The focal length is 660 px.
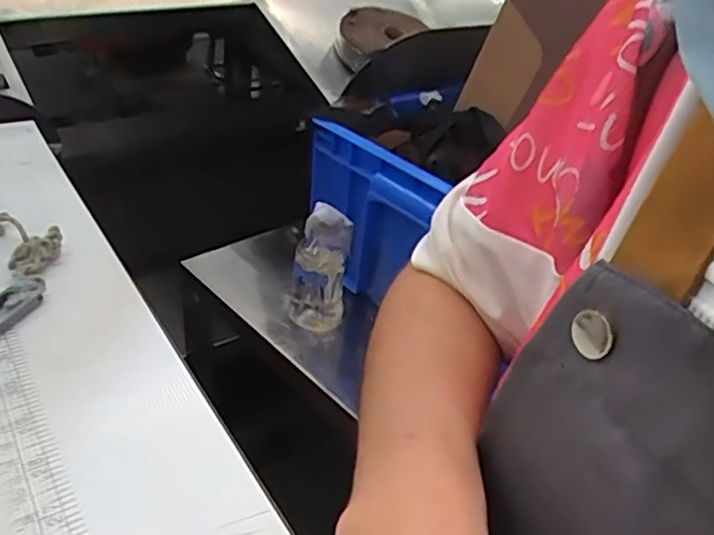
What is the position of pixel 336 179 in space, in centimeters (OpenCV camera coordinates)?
(-2.5, -10.4, 77.4)

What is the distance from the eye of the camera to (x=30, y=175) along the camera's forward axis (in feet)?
1.605

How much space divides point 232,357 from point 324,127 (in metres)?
0.463

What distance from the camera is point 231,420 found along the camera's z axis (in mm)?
1084

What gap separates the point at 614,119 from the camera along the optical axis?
232mm

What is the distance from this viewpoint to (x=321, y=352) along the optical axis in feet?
2.371

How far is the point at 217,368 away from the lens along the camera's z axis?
104.9cm

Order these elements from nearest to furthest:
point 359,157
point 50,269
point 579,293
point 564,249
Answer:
point 579,293
point 564,249
point 50,269
point 359,157

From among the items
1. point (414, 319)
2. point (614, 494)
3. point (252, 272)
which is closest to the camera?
point (614, 494)

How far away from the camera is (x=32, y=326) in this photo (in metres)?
0.341

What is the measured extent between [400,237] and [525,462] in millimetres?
625

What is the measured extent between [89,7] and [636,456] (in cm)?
97.6

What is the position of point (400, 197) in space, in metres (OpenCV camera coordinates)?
(0.046, -0.073, 0.691)

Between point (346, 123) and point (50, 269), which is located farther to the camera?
point (346, 123)

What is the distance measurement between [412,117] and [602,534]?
706mm

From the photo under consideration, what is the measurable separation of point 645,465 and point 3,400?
0.845ft

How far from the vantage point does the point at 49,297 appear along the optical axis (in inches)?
13.76

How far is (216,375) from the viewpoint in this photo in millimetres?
1052

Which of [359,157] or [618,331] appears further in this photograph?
[359,157]

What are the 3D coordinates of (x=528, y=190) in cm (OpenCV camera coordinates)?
(7.3, -3.3, 28.7)

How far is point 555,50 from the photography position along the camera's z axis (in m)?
0.722

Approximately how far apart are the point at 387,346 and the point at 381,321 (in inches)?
1.09

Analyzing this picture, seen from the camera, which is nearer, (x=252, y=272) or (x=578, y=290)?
(x=578, y=290)
